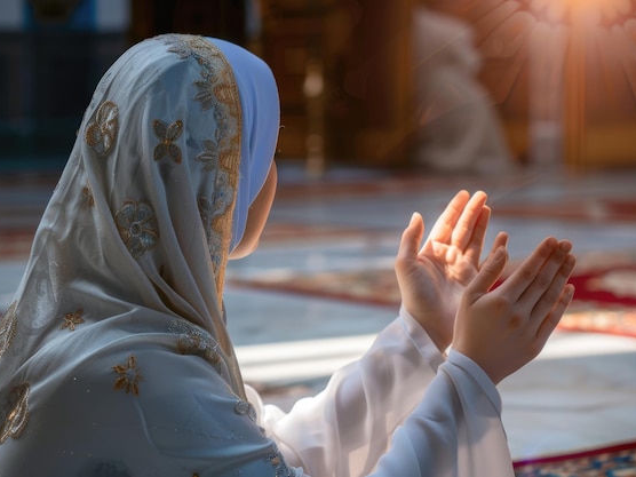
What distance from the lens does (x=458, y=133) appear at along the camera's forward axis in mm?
12467

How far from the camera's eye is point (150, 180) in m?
1.27

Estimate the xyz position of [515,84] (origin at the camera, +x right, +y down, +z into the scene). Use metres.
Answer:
(0.11, -0.09, 1.12)

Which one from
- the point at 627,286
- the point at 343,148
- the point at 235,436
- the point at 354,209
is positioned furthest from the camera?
the point at 343,148

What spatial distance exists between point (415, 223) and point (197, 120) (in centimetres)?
33

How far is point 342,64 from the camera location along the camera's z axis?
527 inches

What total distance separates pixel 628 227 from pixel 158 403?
18.7 feet

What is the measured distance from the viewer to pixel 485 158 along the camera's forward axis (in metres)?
12.3

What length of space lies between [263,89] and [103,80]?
0.13m

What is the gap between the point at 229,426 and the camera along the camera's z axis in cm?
124

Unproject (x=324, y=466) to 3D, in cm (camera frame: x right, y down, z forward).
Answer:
(1, 20, 172)

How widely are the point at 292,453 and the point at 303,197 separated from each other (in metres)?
7.66

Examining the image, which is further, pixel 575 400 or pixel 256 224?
pixel 575 400

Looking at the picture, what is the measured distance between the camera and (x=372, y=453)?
1672mm

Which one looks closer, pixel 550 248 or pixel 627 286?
pixel 550 248

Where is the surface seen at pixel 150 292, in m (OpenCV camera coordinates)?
(-0.11, 0.04, 1.27)

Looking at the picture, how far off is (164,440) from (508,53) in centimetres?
33

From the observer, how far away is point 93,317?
4.26ft

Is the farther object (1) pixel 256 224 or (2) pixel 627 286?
(2) pixel 627 286

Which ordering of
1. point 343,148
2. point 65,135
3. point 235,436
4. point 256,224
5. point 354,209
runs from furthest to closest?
point 65,135 → point 343,148 → point 354,209 → point 256,224 → point 235,436

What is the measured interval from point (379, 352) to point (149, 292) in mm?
441

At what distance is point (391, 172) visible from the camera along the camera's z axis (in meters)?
12.3

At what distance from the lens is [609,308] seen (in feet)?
13.3
